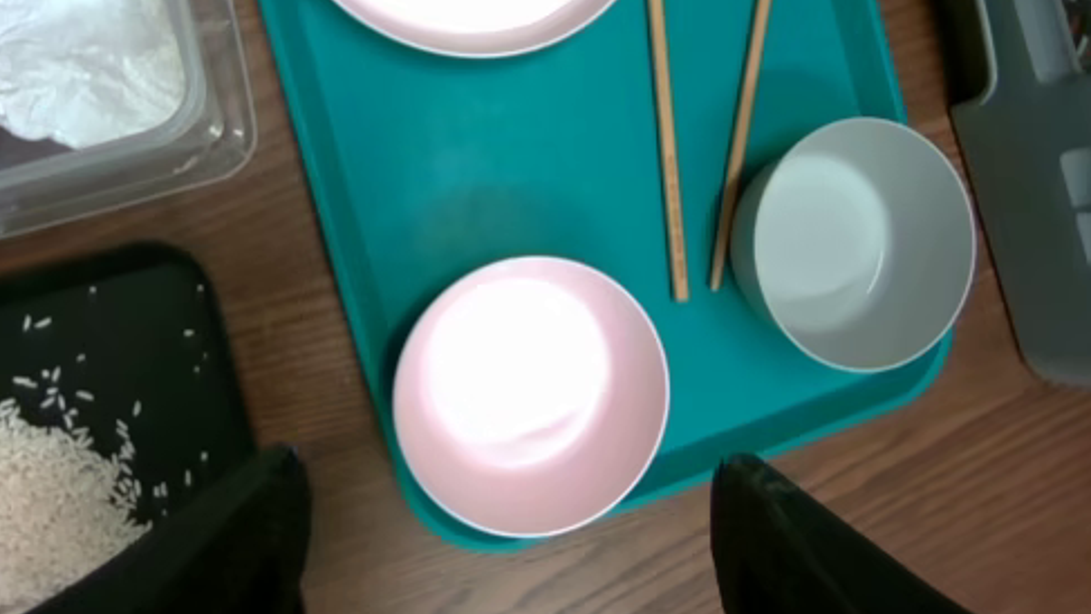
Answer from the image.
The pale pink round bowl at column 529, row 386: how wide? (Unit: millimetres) 118 millimetres
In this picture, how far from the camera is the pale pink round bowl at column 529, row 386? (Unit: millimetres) 353 millimetres
